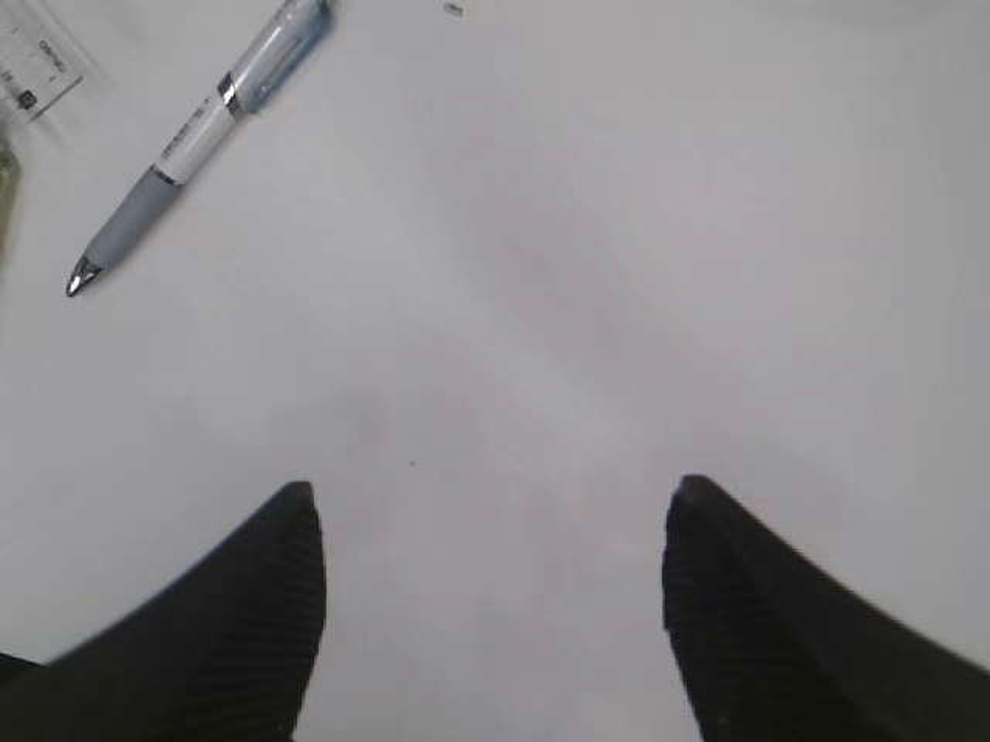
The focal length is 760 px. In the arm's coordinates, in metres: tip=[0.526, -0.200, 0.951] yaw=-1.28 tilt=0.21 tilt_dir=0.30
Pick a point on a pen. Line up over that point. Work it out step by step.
Pen: at (300, 22)
Going straight down, the gripper lands at: (483, 318)
Offset right in the picture ~ -0.061 m
Offset up in the picture ~ 0.101 m
Picture right, in the arm's axes = (cos(yaw), sin(yaw)) = (cos(-1.28), sin(-1.28)) = (0.287, -0.958)
Picture up, in the arm's axes = (-sin(yaw), cos(yaw)) = (0.958, 0.287)
Move = offset right * picture right + offset up * picture up = -0.061 * (0.287, -0.958) + 0.101 * (0.958, 0.287) = (0.079, 0.087) m
Target = tip + move = (0.526, -0.200) + (0.079, 0.087) = (0.605, -0.113) m
Distance to move = sqrt(0.079**2 + 0.087**2) = 0.118 m
Lined up already (within 0.02 m)? 0.118 >= 0.02, so no
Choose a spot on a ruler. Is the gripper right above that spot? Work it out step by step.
Ruler: at (39, 70)
Going straight down, the gripper lands at: (483, 318)
Offset right in the picture ~ -0.151 m
Offset up in the picture ~ 0.086 m
Picture right, in the arm's axes = (cos(yaw), sin(yaw)) = (cos(-1.28), sin(-1.28)) = (0.287, -0.958)
Picture up, in the arm's axes = (-sin(yaw), cos(yaw)) = (0.958, 0.287)
Move = offset right * picture right + offset up * picture up = -0.151 * (0.287, -0.958) + 0.086 * (0.958, 0.287) = (0.039, 0.169) m
Target = tip + move = (0.526, -0.200) + (0.039, 0.169) = (0.565, -0.031) m
Distance to move = sqrt(0.039**2 + 0.169**2) = 0.173 m
Lined up (within 0.02 m)? 0.173 >= 0.02, so no
